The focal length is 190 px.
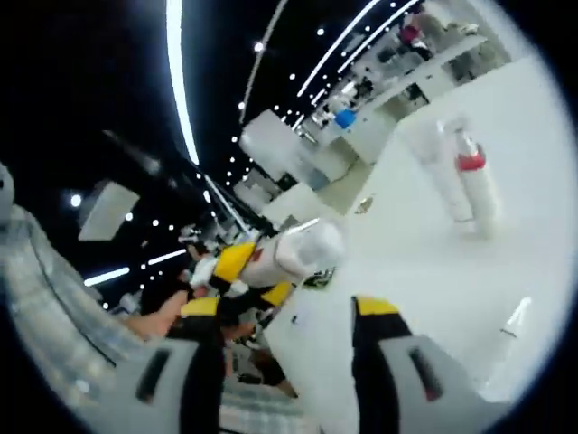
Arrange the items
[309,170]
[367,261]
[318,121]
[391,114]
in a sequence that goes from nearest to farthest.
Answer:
[367,261]
[391,114]
[309,170]
[318,121]

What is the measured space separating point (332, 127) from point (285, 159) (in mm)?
1683

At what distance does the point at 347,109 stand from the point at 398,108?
83.4 cm

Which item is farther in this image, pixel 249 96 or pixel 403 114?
pixel 249 96

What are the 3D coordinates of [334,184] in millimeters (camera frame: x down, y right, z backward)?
(-607, 944, -3762)

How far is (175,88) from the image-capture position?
1.425 meters

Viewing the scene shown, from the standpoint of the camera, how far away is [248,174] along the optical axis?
550.0cm

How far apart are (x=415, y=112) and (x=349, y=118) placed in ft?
6.912

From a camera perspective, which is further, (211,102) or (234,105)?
(234,105)

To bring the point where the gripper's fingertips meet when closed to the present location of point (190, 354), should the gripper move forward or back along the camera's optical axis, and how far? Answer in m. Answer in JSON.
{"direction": "back", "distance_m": 0.081}

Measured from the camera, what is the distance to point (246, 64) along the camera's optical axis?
2423 millimetres

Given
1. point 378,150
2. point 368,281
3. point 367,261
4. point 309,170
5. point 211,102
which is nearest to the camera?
point 368,281

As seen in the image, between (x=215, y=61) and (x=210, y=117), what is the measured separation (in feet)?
4.230

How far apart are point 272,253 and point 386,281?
251 mm

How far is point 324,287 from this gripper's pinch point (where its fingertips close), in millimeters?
326

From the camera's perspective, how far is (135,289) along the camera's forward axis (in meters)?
4.100

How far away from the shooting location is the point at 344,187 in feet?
10.380

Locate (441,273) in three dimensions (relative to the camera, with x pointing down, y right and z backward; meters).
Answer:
(0.085, 0.220, -0.196)

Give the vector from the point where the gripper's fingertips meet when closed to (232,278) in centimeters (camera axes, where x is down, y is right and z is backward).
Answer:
(0.4, -6.3, -3.6)

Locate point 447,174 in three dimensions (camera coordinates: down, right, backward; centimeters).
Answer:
(-4.7, 18.5, -15.8)

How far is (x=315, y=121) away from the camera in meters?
4.925

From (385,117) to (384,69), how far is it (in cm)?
324.6

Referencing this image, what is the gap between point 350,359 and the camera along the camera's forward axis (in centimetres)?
21.3

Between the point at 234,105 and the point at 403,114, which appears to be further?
the point at 234,105

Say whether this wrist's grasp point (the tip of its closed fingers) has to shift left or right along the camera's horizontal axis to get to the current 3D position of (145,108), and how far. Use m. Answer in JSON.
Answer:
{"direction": "left", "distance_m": 1.838}

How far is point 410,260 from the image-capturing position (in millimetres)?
267

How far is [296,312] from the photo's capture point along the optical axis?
0.430m
